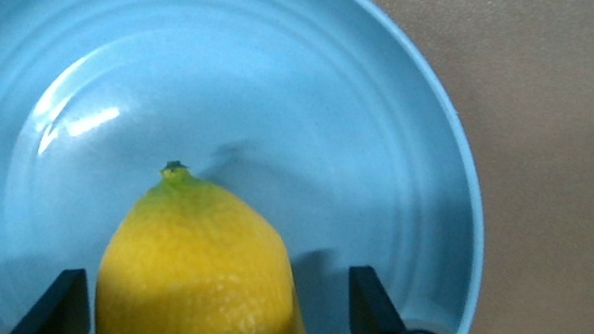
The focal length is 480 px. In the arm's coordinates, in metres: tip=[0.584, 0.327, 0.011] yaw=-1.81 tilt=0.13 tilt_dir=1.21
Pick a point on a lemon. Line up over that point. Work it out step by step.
Lemon: pixel (196, 310)
Spot straight below the gripper: (219, 276)
Gap right in the image ≈ 0.004 m
Gap up in the image ≈ 0.014 m, after correcting for the viewing angle (in raw pixels, the point is below the landing spot)
Image right, in the arm's axes = (cos(yaw), sin(yaw)) = (cos(-1.81), sin(-1.81)) = (-0.237, -0.972)
Image up, in the arm's axes = (-sin(yaw), cos(yaw)) = (0.972, -0.237)
Move = gap right × image right + gap up × image up = 0.004 × (-0.237, -0.972) + 0.014 × (0.972, -0.237) = (0.013, -0.007) m
New position = tip + move = (0.584, 0.327) + (0.013, -0.007) = (0.597, 0.320) m
Distance to move = √(0.013² + (-0.007)²) = 0.015 m
Lined up before the move (within 0.02 m)? 0.015 < 0.02, so yes
